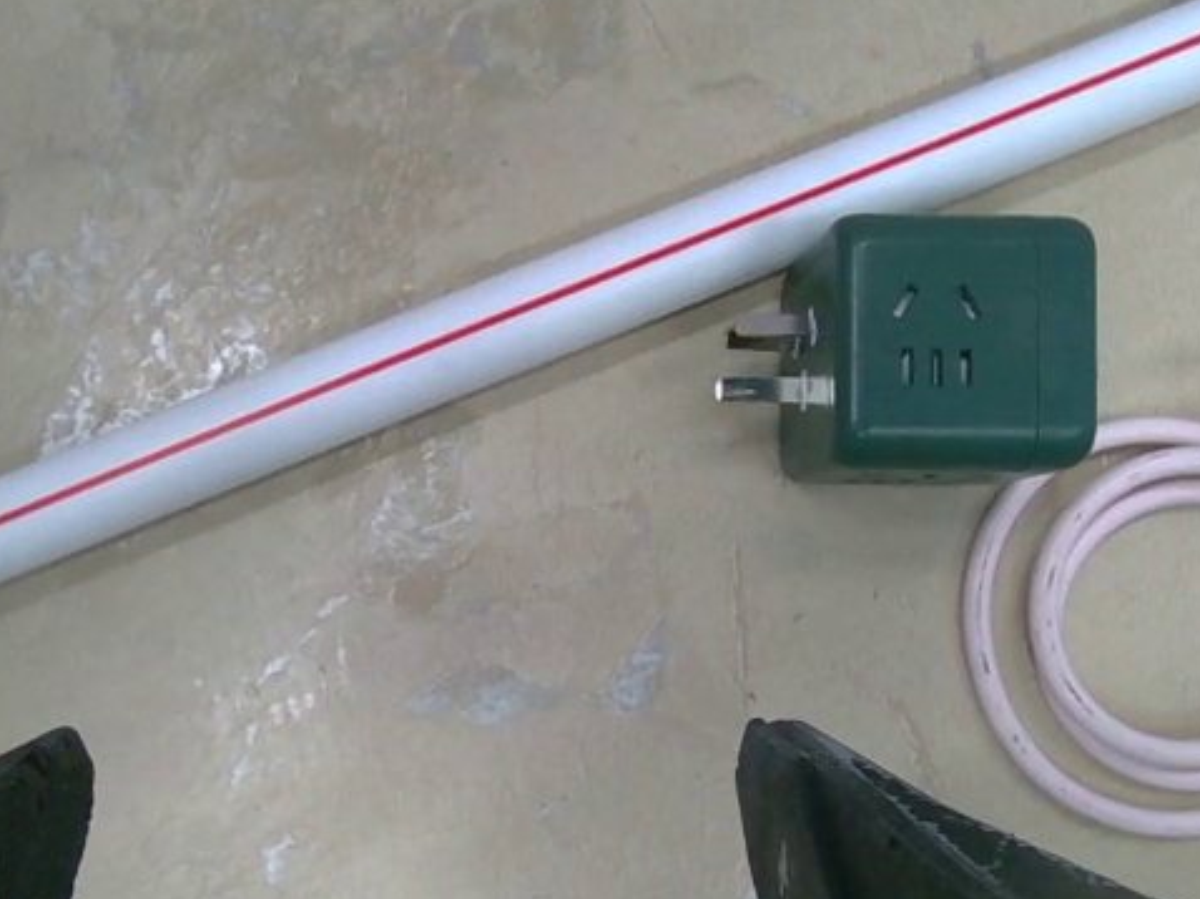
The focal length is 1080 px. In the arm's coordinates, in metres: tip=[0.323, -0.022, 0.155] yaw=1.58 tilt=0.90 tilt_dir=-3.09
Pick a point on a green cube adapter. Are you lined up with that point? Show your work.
Green cube adapter: at (937, 350)
Where the gripper would land if lowered straight down: (477, 681)
Gap right in the image ≈ 0.102 m
Gap up in the image ≈ 0.075 m
Image right, in the arm's axes = (cos(yaw), sin(yaw)) = (cos(1.58), sin(1.58)) = (-0.009, 1.000)
Image up, in the arm's axes = (-sin(yaw), cos(yaw)) = (-1.000, -0.009)
Move = gap right * image right + gap up * image up = 0.102 * (-0.009, 1.000) + 0.075 * (-1.000, -0.009) = (-0.076, 0.101) m
Target = tip + move = (0.323, -0.022) + (-0.076, 0.101) = (0.247, 0.079) m
Length of the move = sqrt((-0.076)^2 + 0.101^2) = 0.126 m
Lined up (within 0.02 m)? 0.126 >= 0.02, so no
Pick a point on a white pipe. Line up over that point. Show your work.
White pipe: at (410, 362)
Where the gripper would land if lowered straight down: (477, 681)
Gap right in the image ≈ -0.015 m
Gap up in the image ≈ 0.079 m
Image right, in the arm's axes = (cos(yaw), sin(yaw)) = (cos(1.58), sin(1.58)) = (-0.009, 1.000)
Image up, in the arm's axes = (-sin(yaw), cos(yaw)) = (-1.000, -0.009)
Move = gap right * image right + gap up * image up = -0.015 * (-0.009, 1.000) + 0.079 * (-1.000, -0.009) = (-0.079, -0.016) m
Target = tip + move = (0.323, -0.022) + (-0.079, -0.016) = (0.244, -0.038) m
Length of the move = sqrt((-0.079)^2 + (-0.016)^2) = 0.081 m
Already lined up (within 0.02 m)? 0.081 >= 0.02, so no
